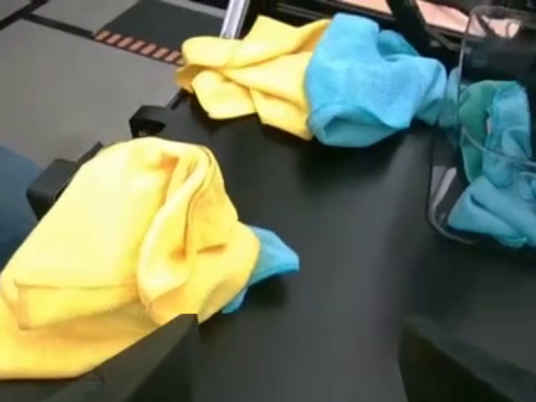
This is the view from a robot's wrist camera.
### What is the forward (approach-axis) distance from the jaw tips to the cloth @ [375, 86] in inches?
15.5 inches

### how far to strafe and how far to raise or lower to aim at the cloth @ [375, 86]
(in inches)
right 4.2 inches / up 2.1 inches

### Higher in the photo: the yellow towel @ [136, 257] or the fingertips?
the yellow towel @ [136, 257]

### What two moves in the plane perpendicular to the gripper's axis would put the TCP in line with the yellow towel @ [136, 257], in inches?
left 3.4 inches / down 1.8 inches

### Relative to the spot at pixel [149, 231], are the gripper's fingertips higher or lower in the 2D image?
lower

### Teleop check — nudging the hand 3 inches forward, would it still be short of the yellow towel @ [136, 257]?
yes

